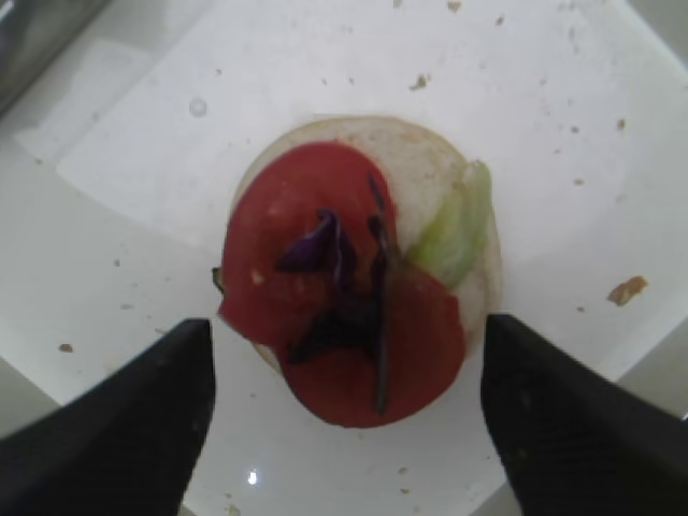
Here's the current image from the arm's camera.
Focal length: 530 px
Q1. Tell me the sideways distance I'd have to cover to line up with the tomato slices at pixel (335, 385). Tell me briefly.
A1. That's 4 millimetres to the left.

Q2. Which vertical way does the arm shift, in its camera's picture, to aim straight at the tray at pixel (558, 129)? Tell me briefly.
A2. Looks like up.

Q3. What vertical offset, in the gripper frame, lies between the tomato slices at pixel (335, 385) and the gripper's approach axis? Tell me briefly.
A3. Approximately 31 millimetres down.

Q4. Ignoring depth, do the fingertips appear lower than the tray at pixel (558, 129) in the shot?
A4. Yes.

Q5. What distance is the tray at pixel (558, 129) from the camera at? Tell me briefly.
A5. Approximately 172 millimetres.

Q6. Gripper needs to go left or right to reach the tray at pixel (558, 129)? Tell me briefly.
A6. Right!

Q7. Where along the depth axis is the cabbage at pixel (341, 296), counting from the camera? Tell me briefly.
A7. It's 155 millimetres away.

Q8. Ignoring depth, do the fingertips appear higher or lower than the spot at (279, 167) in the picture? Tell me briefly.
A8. The fingertips are lower in the picture.

